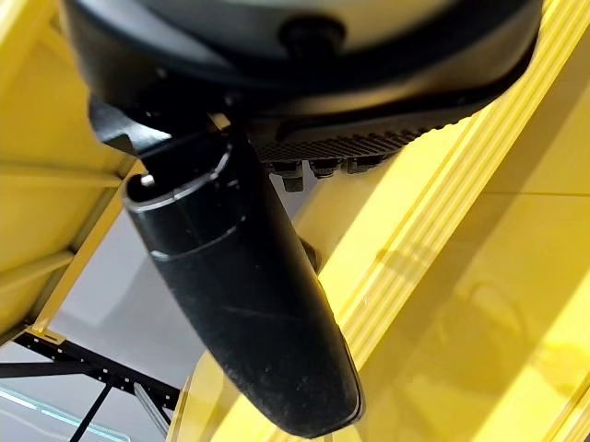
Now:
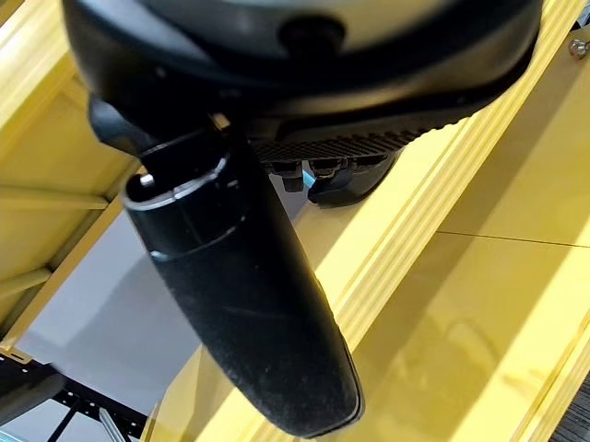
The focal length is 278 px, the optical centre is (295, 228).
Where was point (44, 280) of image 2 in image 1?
[68, 262]
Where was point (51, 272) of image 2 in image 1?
[73, 253]
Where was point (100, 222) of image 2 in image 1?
[115, 201]
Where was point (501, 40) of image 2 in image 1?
on the gripper
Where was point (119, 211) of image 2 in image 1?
hidden
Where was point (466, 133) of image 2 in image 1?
hidden
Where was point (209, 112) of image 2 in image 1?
on the gripper
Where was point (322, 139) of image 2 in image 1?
on the gripper
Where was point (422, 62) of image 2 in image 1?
on the gripper
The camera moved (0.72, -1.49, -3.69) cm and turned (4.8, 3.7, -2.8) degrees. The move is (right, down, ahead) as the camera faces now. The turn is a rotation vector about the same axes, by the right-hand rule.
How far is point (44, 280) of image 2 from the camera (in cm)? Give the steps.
In image 1: (68, 262)
Lens distortion: small
Corrected for the turn = (68, 262) rotated by (-4.8, -3.7, 2.8) degrees = (31, 276)
Parallax in x = 31 - 44 = -13 px
Pixels from centre = 31 - 295 = -264 px
Depth = (focal length * move right - pixels from centre * move ahead) / parallax = (278 * 0.72 - (-264) * (-3.69)) / (-13) = (200.16 - 974.16) / (-13) = -774 / (-13) = 59.5 cm
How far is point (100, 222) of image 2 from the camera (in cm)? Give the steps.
In image 1: (115, 201)
Lens distortion: small
Corrected for the turn = (115, 201) rotated by (-4.8, -3.7, 2.8) degrees = (91, 214)
Parallax in x = 91 - 100 = -9 px, too small to triangulate
Estimated depth ≈ 62.6 cm
